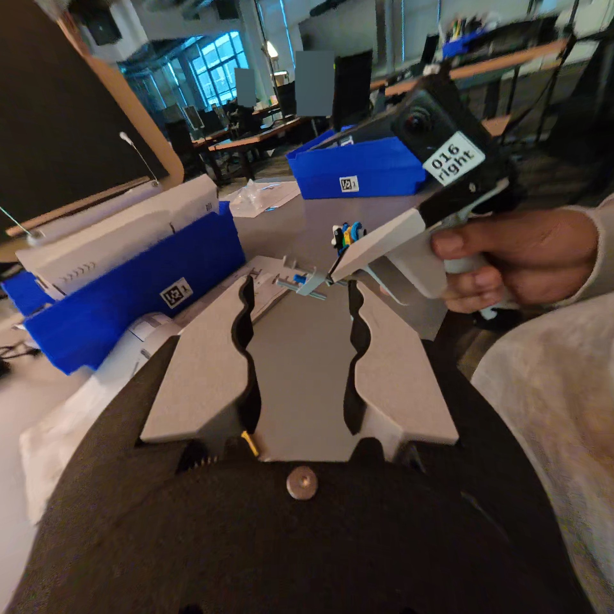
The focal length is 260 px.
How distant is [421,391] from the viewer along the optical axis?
0.073 m

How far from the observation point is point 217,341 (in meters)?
0.090

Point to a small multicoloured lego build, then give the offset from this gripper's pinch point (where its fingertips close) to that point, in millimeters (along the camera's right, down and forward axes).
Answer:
(346, 235), offset (51, -77, 175)

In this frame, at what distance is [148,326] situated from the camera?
0.312m

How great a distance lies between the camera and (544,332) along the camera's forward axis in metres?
0.156

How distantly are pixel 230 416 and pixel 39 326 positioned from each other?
31.4 cm

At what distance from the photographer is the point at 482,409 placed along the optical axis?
0.068 meters

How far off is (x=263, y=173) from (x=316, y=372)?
413.9 cm

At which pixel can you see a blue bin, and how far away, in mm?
(133, 291), 321 mm

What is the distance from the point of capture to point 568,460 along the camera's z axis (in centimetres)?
10.5

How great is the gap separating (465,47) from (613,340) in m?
1.822

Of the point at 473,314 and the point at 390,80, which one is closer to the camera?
the point at 473,314

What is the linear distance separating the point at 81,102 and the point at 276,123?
258.3 cm

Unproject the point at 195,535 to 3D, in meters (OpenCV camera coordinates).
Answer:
(-0.019, 0.038, 0.043)

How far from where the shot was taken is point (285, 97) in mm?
3080

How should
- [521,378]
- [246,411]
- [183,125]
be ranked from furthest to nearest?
[183,125] → [521,378] → [246,411]

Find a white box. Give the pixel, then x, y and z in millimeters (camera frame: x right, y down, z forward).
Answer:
(116, 229), at (-211, -86, 285)

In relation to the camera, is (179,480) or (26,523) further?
(26,523)

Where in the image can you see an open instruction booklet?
[265, 282]

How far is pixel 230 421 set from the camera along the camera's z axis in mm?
67

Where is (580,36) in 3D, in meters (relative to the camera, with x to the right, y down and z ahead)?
(1.146, -1.134, 1.081)
